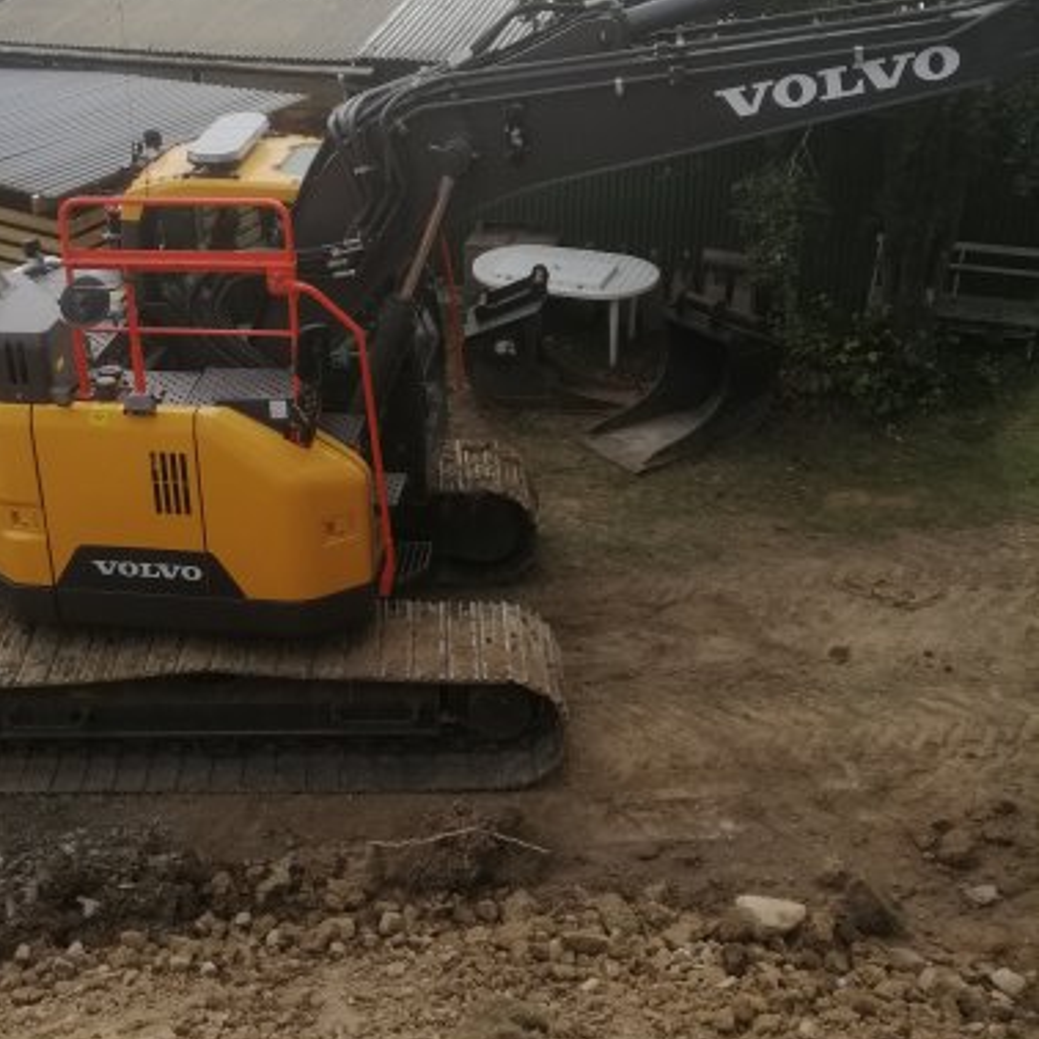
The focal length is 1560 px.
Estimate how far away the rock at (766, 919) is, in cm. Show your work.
Edges: (733, 911), (806, 922)
Actual span ≈ 32.9 cm
Span in pixels = sqrt((806 - 733)^2 + (922 - 911)^2) = 74 px
Distance from the camera = focal length * actual span / span in pixels = 1560 * 32.9 / 74 = 693.6 cm
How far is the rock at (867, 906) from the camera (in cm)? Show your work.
Edges: (838, 916), (901, 916)
Actual span ≈ 28.7 cm
Span in pixels = 901 - 838 = 63 px
Distance from the camera = focal length * actual span / span in pixels = 1560 * 28.7 / 63 = 710.7 cm
